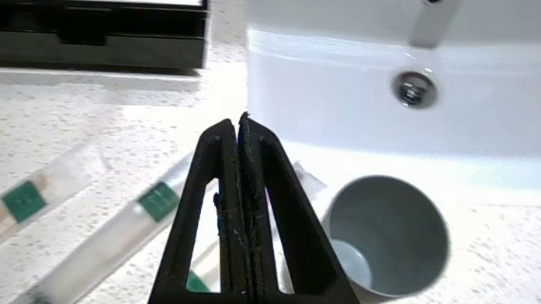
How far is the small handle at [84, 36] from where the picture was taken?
0.429 m
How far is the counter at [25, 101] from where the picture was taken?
0.432 m
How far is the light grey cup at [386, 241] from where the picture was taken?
0.368 m
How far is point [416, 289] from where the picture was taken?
0.312 m
